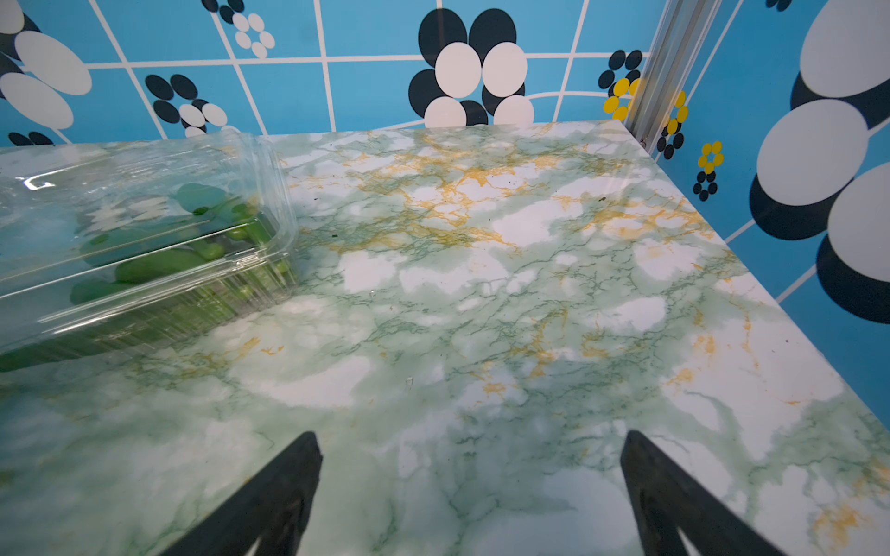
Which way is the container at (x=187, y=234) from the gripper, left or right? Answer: left
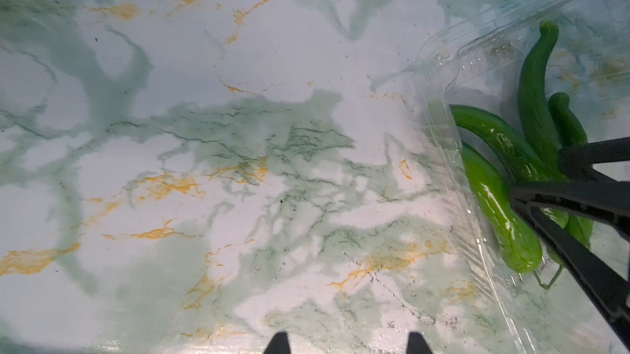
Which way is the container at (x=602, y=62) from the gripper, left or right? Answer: right
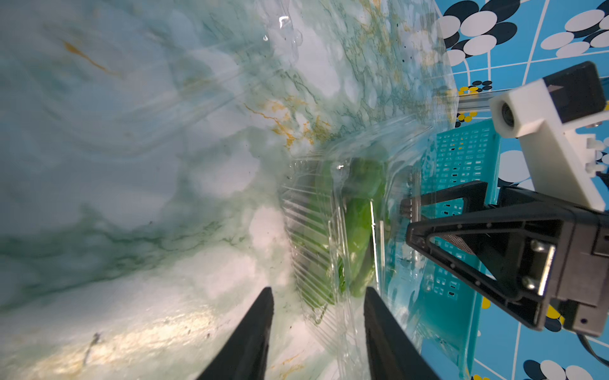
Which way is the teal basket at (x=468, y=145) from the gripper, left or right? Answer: right
